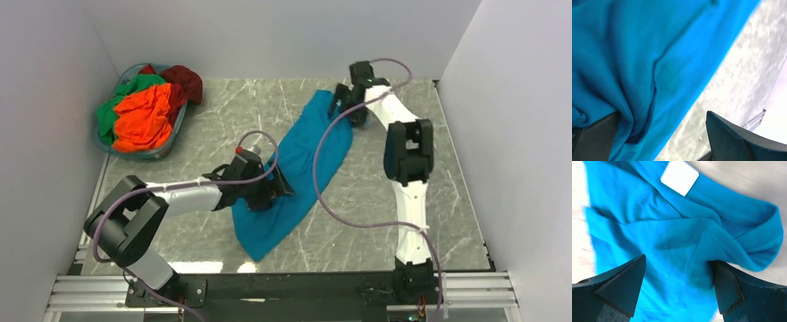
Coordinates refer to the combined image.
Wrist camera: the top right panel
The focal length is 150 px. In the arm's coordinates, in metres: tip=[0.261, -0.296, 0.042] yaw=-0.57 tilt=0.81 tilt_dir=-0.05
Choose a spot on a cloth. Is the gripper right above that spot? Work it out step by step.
Cloth: pixel (620, 58)
Where the gripper would land: (651, 106)
Gap right in the picture ≈ -0.024 m
Gap up in the picture ≈ 0.054 m
Picture right, in the arm's axes = (cos(yaw), sin(yaw)) = (cos(-0.57), sin(-0.57)) = (0.842, -0.540)
Picture up, in the arm's axes = (-sin(yaw), cos(yaw)) = (0.540, 0.842)
Move = gap right · picture right + gap up · picture up = -0.024 · (0.842, -0.540) + 0.054 · (0.540, 0.842) = (0.009, 0.058) m
Goal = tip + move = (0.261, -0.296) + (0.009, 0.058) = (0.270, -0.238) m
Distance to move = √(0.009² + 0.058²) = 0.059 m
Lined up (within 0.02 m)? 0.059 ≥ 0.02, so no
